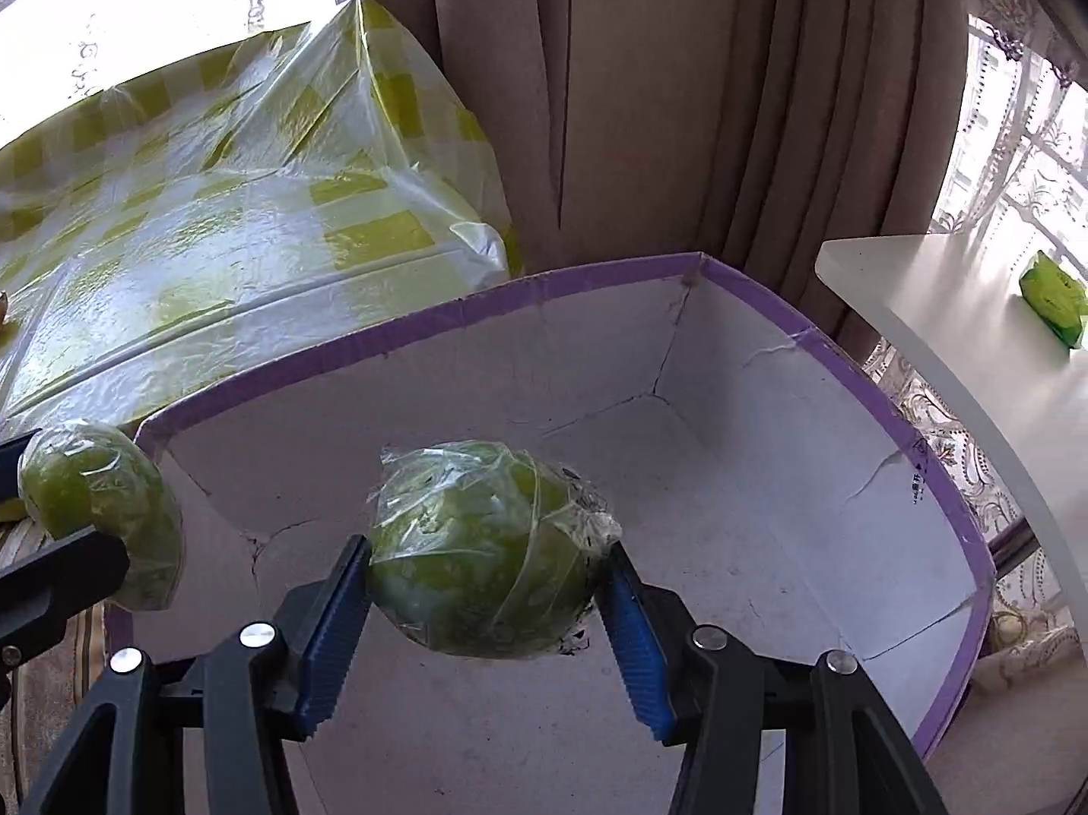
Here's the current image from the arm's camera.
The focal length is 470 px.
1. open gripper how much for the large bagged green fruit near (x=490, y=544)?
0.053 m
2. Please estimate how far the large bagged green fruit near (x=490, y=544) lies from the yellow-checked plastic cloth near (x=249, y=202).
0.362 m
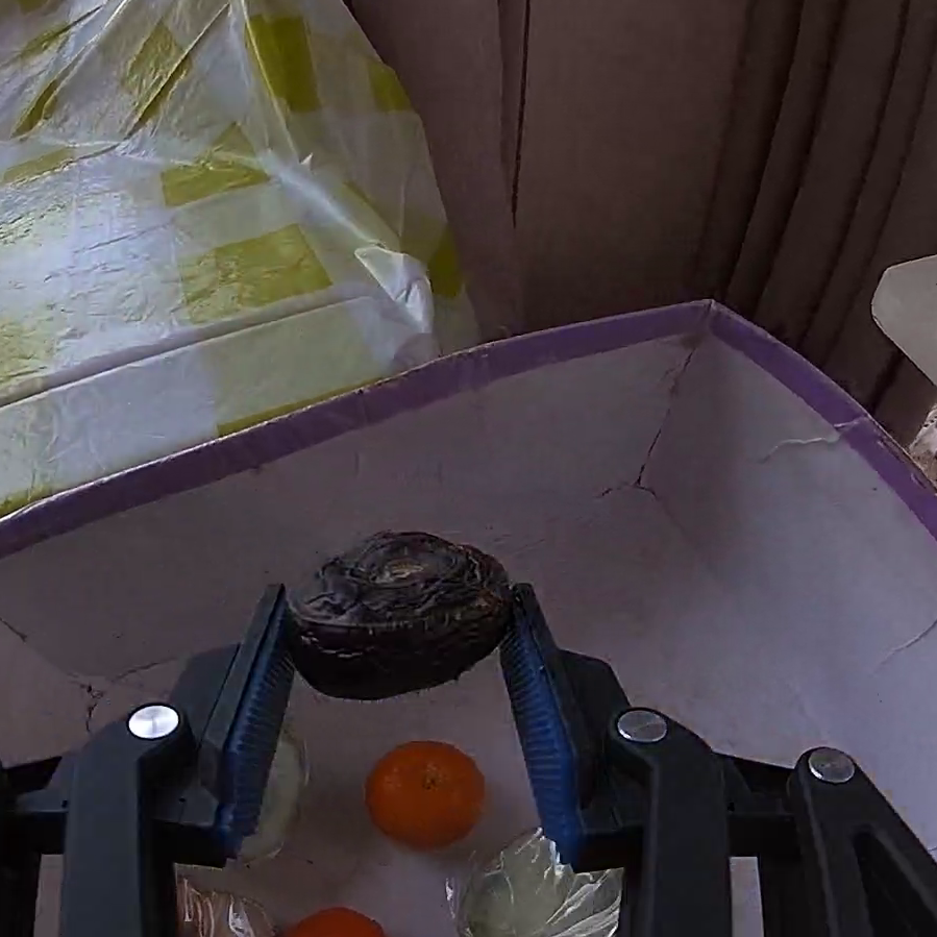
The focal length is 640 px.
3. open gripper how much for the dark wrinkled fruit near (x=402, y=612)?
0.038 m
